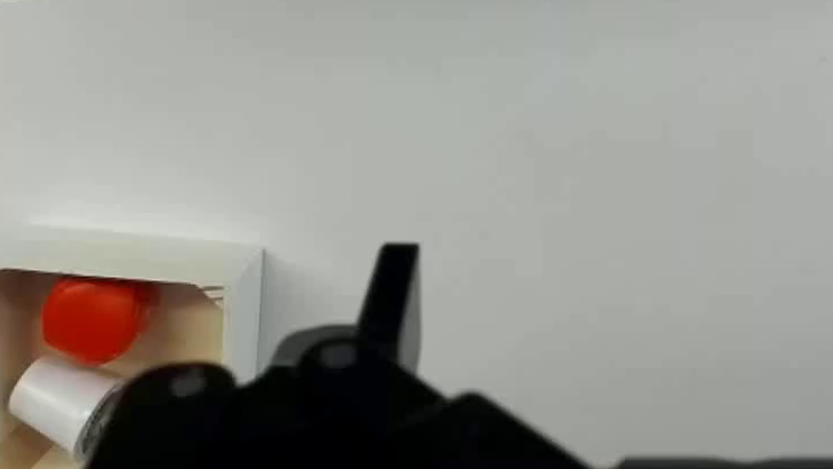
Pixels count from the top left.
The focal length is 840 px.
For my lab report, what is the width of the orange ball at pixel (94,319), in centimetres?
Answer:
5.1 centimetres
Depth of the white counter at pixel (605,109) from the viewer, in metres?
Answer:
0.461 metres
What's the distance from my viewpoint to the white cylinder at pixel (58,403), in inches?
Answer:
17.4 inches
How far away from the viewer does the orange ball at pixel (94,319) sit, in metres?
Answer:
0.430 metres
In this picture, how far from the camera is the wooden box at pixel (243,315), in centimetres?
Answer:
43.6 centimetres
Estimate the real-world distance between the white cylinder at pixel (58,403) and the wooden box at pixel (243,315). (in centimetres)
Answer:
11.1 centimetres
